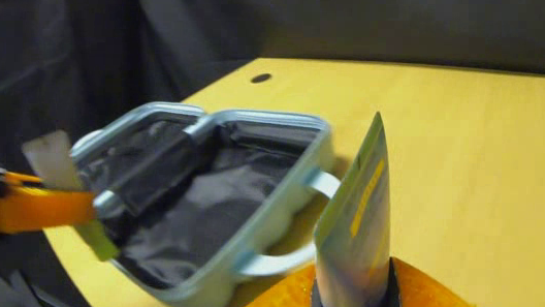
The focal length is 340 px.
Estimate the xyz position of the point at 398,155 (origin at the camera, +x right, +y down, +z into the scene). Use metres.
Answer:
(0.179, 0.005, 0.447)

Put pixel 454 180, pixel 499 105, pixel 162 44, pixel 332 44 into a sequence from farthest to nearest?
pixel 162 44 > pixel 332 44 > pixel 499 105 > pixel 454 180

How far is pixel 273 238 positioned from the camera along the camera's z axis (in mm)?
357

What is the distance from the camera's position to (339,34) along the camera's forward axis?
0.72 m

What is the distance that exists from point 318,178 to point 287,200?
5.0 centimetres

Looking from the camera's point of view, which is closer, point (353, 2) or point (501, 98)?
point (501, 98)

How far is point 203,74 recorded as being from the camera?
1092 mm

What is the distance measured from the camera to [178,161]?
490mm

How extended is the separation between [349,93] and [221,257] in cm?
46.8

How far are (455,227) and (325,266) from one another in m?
0.29

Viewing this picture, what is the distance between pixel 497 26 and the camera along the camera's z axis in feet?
1.61

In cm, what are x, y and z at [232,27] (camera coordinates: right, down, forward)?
(-13.1, -40.4, 89.0)

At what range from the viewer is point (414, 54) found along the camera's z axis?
64.5 cm

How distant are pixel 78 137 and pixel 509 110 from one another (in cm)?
132.8

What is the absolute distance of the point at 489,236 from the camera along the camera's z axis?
0.947 feet

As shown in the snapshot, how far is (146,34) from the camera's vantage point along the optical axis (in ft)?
3.39

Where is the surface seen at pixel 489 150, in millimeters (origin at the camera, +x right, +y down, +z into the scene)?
(301, 1, 389)

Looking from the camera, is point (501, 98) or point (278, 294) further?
point (501, 98)

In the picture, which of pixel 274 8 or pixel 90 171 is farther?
pixel 274 8

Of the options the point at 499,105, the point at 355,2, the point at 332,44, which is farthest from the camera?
the point at 332,44

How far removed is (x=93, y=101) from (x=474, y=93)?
1.07m

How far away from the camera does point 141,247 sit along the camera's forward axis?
0.41m

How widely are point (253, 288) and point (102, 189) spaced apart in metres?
0.34
